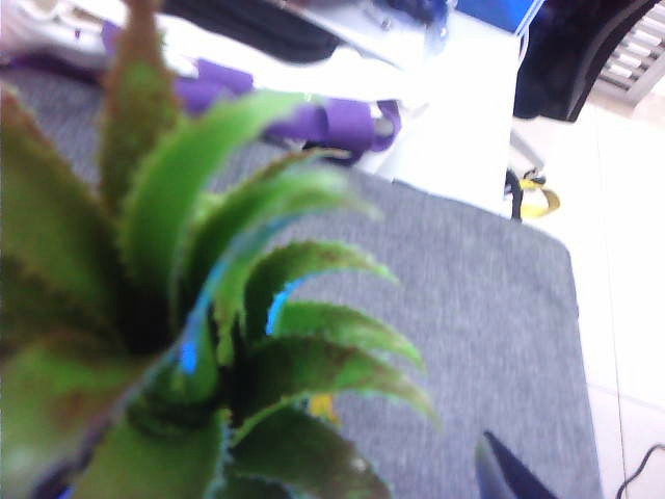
Question: How much farther away does point (631, 68) sit than point (261, 21) (meters)? Just the number.
Answer: 1.859

Question: Camera-to-bag at (335, 127) range (meters)? Just the number.
Answer: 0.317

Question: how far away is point (425, 67) from the camera in this shot
I need it in meters. Just the number.
Answer: 0.422

Question: the depth at point (416, 166) (meters)? Just the number.
Answer: 0.395

Question: Say the depth of point (646, 54). I need it in meters. Just the number.
Answer: 2.159

Question: camera to point (71, 22) distance pls
I need it in meters. Just the number.
Answer: 0.276

